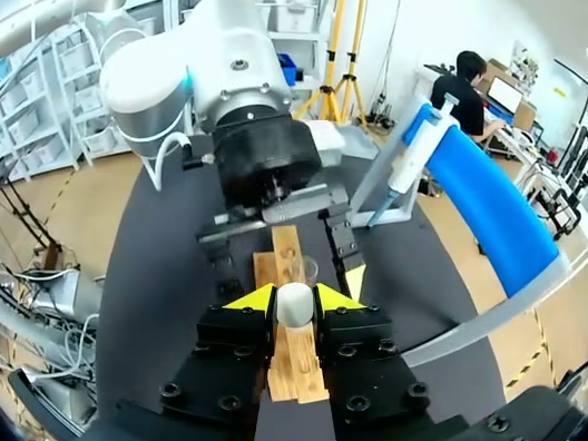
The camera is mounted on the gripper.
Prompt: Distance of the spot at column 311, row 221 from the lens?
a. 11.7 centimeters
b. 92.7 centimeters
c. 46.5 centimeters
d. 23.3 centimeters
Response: c.

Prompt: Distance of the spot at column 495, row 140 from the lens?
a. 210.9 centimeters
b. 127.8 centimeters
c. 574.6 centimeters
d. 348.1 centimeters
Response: a.

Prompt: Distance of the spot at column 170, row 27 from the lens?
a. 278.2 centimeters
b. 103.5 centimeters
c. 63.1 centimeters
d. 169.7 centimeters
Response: b.

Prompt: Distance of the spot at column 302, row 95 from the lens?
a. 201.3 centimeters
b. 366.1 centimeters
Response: a.

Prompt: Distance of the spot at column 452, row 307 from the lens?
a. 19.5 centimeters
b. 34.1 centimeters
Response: b.

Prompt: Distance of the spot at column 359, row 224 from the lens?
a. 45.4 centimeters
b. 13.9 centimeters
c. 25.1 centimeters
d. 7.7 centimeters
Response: a.

